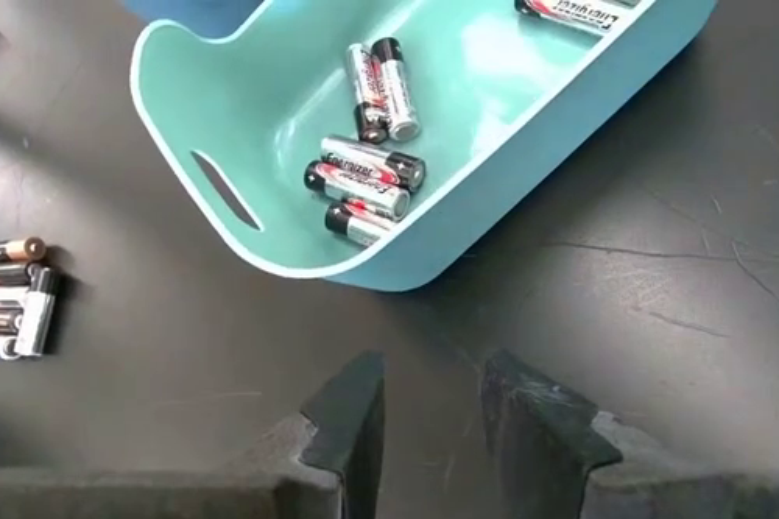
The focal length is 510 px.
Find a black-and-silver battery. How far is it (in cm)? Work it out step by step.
Location: (39, 303)
Opposite edges: (27, 356), (47, 268)
Size in pixels = sqrt((47 - 27)**2 + (356 - 268)**2) = 90 px
Physical size ~ 5.0 cm
Depth = focal length * physical size / size in pixels = 510 * 5.0 / 90 = 28.3 cm
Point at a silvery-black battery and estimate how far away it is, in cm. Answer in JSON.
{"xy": [402, 130], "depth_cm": 22.1}
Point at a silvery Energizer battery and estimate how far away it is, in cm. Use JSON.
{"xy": [396, 169], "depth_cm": 21.4}
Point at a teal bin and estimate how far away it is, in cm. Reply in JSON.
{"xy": [521, 80], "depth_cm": 21.6}
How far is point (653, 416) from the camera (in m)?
0.17
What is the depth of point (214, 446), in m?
0.23
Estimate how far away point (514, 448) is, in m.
0.08
